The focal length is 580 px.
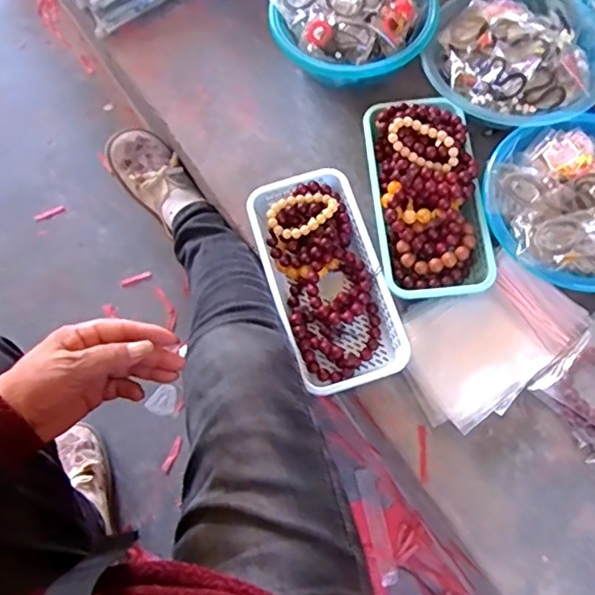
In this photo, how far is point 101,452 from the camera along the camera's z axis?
2.750ft

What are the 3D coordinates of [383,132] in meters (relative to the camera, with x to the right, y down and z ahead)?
(0.106, -0.202, 0.696)

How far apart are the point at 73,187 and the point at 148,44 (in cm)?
29.6

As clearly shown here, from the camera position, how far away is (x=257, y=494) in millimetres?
484

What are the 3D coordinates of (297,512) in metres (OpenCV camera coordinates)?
(0.001, 0.174, 0.473)

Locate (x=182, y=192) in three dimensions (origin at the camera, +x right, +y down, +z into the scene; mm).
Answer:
(-171, -158, 871)

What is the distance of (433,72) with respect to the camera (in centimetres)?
73.3

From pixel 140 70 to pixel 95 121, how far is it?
238 millimetres

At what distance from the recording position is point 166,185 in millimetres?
862

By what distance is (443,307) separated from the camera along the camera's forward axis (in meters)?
0.679

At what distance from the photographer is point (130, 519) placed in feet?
2.739

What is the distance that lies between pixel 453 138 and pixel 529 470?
15.45 inches

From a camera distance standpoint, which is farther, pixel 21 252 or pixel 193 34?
pixel 21 252

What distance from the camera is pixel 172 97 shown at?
2.772 feet

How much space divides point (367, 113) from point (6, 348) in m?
0.491

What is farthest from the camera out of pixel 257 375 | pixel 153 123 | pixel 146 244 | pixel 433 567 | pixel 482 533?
pixel 146 244

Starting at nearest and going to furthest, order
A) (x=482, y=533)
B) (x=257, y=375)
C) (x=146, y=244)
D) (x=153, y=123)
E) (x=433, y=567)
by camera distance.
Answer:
(x=257, y=375)
(x=482, y=533)
(x=433, y=567)
(x=153, y=123)
(x=146, y=244)

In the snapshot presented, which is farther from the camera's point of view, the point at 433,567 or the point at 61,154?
the point at 61,154

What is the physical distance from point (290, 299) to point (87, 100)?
2.126 ft

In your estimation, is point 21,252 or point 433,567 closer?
point 433,567

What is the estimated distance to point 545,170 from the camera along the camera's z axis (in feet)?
2.183

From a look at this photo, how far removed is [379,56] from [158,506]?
27.07 inches

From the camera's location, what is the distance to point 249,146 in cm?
77.1
